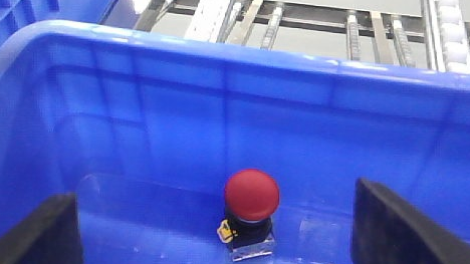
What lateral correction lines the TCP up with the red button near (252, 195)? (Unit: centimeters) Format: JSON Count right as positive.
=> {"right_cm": 3}
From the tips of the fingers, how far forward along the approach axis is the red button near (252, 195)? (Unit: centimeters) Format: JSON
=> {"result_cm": 19}
